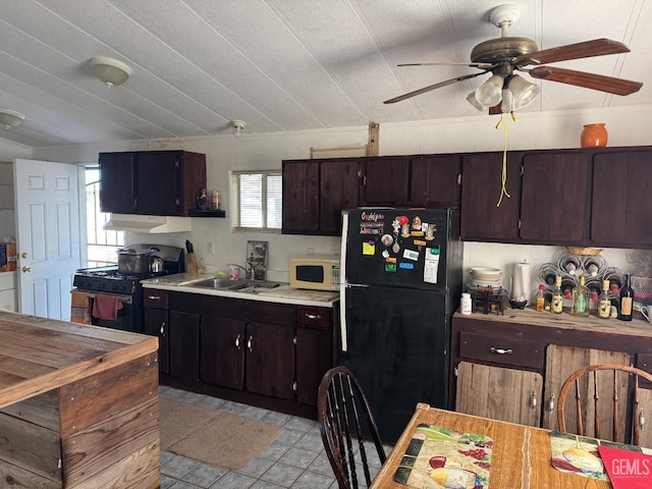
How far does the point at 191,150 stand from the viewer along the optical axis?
4.54 meters

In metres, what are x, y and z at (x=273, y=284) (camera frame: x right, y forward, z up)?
(-0.47, 4.07, -0.36)

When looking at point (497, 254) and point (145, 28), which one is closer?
point (145, 28)

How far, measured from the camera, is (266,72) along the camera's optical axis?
9.89ft

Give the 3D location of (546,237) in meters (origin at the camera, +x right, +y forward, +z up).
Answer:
(1.41, 2.94, 0.04)

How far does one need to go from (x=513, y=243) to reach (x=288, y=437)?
79.3 inches

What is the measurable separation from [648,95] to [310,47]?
2.10m

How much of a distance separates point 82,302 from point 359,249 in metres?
2.75

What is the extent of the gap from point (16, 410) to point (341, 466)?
128 centimetres

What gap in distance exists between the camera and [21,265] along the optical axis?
4727 mm

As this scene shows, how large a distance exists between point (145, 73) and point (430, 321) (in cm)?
254

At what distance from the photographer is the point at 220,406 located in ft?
11.9

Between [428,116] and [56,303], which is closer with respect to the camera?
[428,116]

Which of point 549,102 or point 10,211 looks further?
point 10,211

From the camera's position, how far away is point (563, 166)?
287 centimetres

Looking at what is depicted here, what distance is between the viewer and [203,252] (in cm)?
458

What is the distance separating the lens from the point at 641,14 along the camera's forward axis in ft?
6.91

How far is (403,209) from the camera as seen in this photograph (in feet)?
10.0

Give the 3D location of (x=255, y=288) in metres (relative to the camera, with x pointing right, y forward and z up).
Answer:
(-0.60, 3.91, -0.38)

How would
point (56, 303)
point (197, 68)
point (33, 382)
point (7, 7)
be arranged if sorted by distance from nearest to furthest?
point (33, 382), point (7, 7), point (197, 68), point (56, 303)

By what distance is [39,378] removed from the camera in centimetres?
149

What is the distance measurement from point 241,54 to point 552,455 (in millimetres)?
2576

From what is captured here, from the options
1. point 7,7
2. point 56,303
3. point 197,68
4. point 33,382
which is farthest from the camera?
point 56,303
